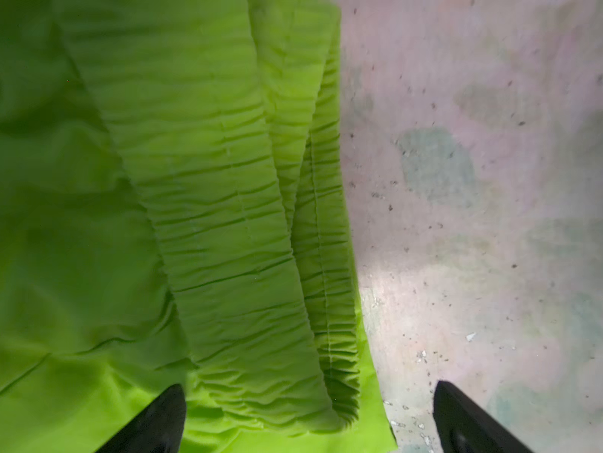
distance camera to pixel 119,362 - 107 mm.
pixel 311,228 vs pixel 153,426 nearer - Pixel 153,426.
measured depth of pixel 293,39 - 91 mm.
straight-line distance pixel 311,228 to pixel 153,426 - 79 mm.
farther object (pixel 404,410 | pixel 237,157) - Pixel 404,410.
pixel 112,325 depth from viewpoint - 104 mm.
